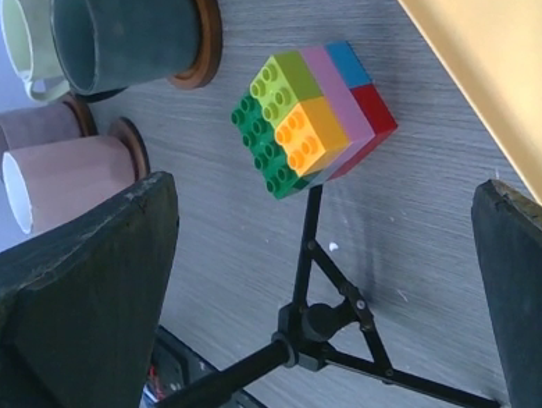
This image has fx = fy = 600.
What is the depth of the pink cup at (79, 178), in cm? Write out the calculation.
Real span ≈ 12.8 cm
Edges: (7, 196), (134, 166)
Apparent span = √((134 - 7)² + (196 - 166)²) = 130 px
Depth = focal length · real span / apparent span = 600 · 12.8 / 130 = 59.1 cm
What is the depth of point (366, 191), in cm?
38.8
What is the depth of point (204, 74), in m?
0.49
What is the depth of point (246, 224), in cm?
50.7
